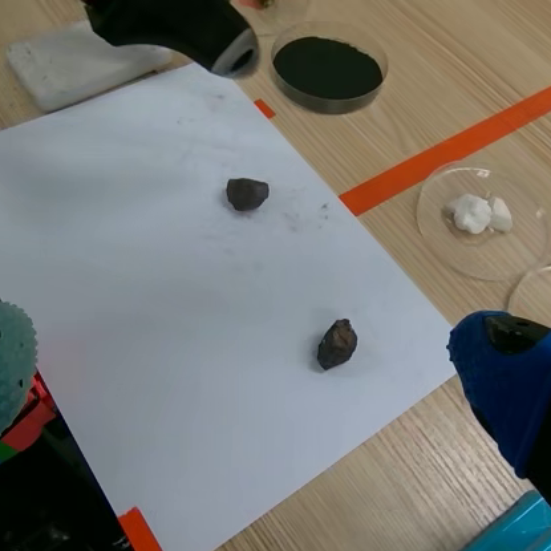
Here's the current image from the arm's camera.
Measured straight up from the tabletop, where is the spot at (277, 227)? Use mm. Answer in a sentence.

The spot at (277, 227) is 0mm above the tabletop.

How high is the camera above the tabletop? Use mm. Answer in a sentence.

The lens's height over the tabletop is 278mm.

